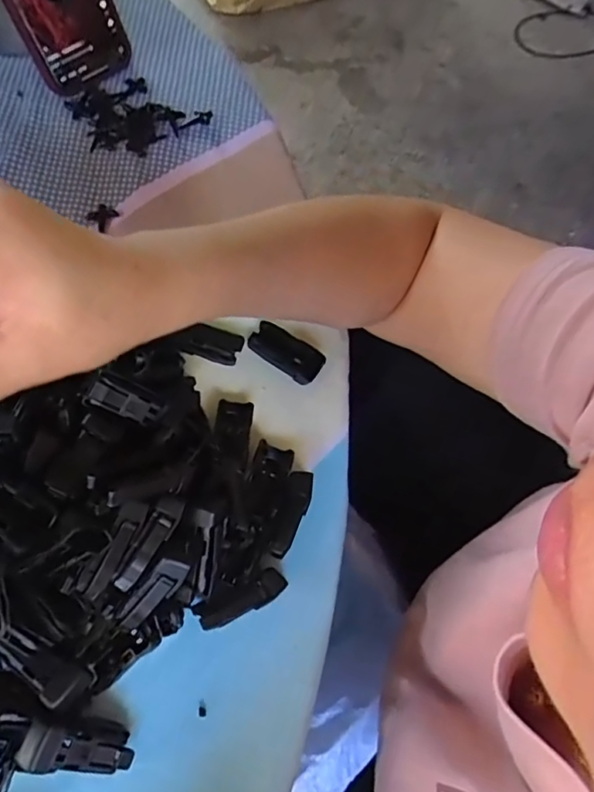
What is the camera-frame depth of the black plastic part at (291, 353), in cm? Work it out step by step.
Edge pixels: (252, 332), (316, 376)
Actual span across the view ≈ 4.7 cm
Apparent span = sqrt((316 - 252)^2 + (376 - 332)^2) = 78 px
Focal length ≈ 540 px
Depth = focal length * actual span / apparent span = 540 * 4.7 / 78 = 32.5 cm
